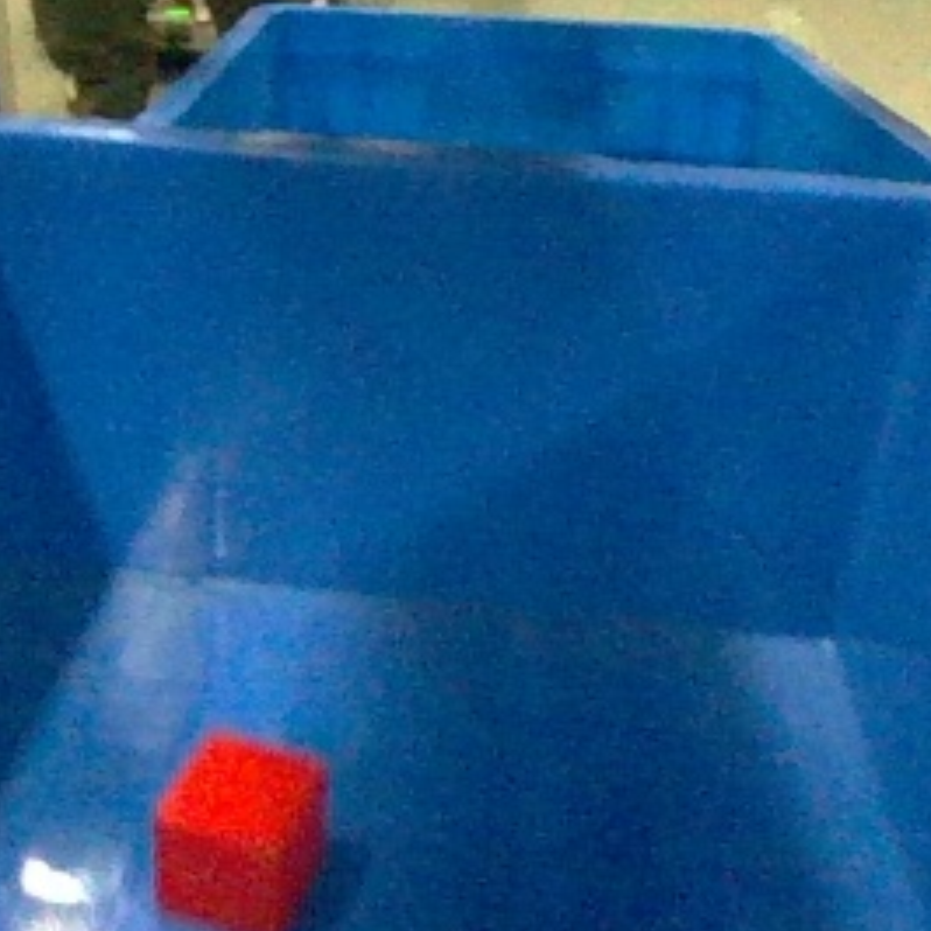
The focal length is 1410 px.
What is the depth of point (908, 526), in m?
0.441
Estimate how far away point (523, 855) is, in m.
0.410
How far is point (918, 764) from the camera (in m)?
0.410
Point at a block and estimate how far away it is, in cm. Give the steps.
Pixel: (243, 834)
Endpoints: (217, 928), (263, 745)
Size in pixels = √((263 − 217)² + (928 − 745)²) = 189 px
True size ≈ 4.9 cm
Distance from the camera = focal length × true size / size in pixels = 1410 × 4.9 / 189 = 36.6 cm
